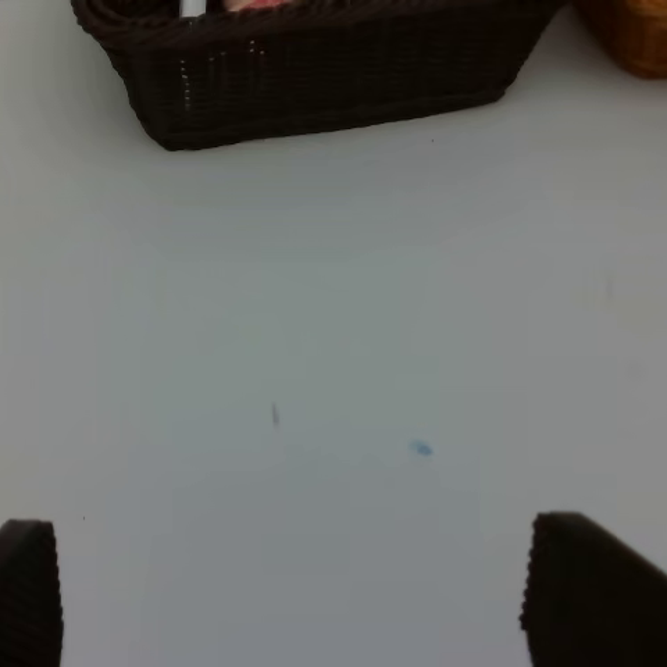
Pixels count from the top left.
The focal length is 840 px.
**Question:** I'm trying to aim at the dark basket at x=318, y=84 — tell me the sideways and up/down shift. In mm, please.
**Answer:** right: 29 mm / up: 18 mm

**Question:** Tell me the along-axis distance from the gripper's tips to the dark basket. In mm, please.
**Answer:** 421 mm

